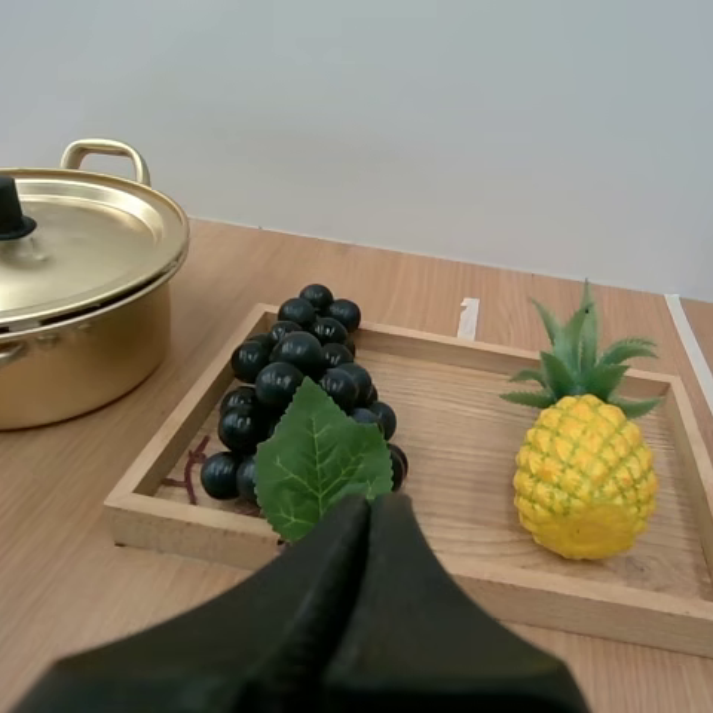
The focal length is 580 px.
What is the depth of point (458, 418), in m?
0.314
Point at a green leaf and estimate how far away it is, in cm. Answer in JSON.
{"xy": [320, 453], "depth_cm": 22.3}
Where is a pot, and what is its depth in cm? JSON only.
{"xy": [69, 271], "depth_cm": 26.7}
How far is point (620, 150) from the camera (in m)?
0.418
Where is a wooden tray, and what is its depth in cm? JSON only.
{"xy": [679, 594], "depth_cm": 24.2}
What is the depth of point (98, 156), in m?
0.468
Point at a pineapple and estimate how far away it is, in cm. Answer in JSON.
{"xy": [587, 483], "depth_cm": 21.5}
